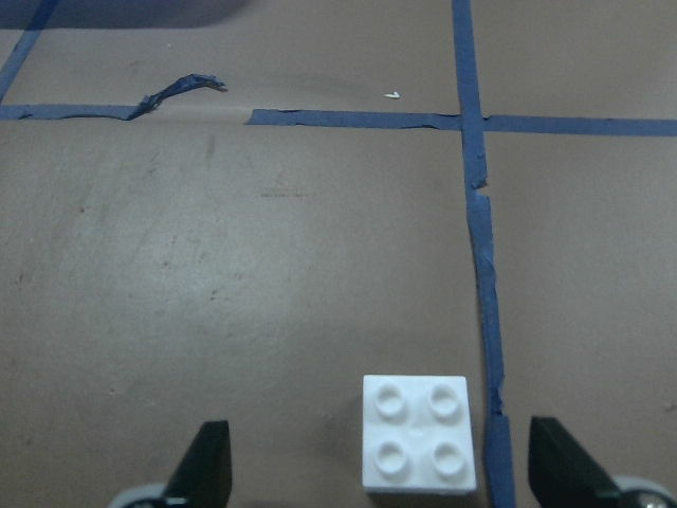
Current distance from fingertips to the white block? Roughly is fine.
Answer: 2 centimetres
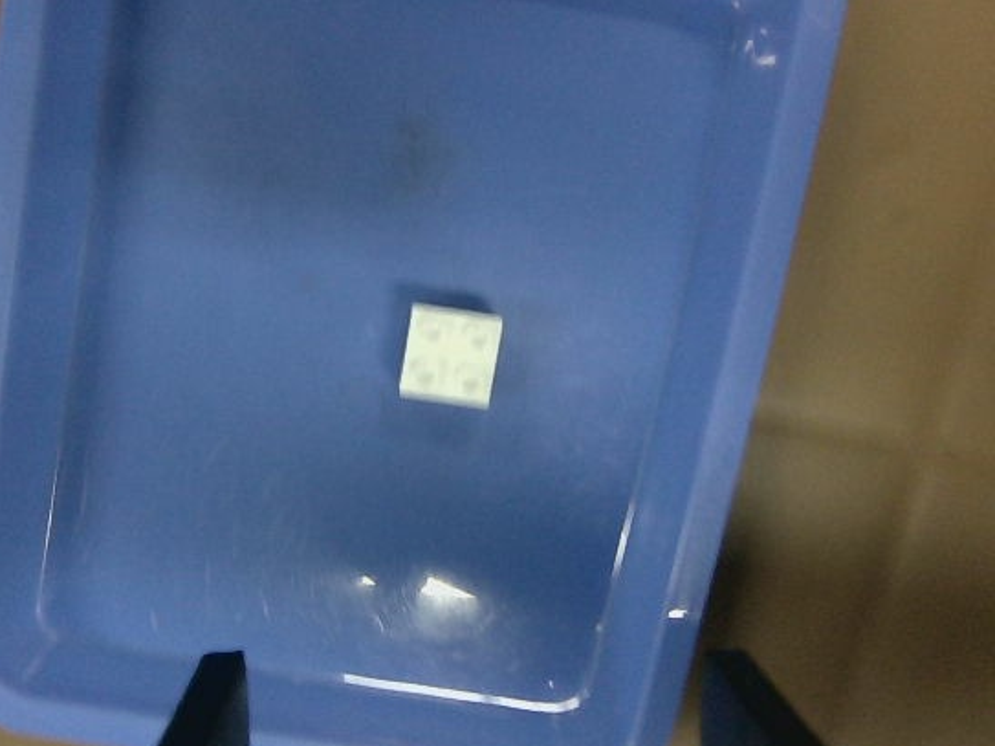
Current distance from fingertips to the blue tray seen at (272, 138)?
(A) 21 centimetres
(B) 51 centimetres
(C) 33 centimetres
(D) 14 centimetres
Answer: A
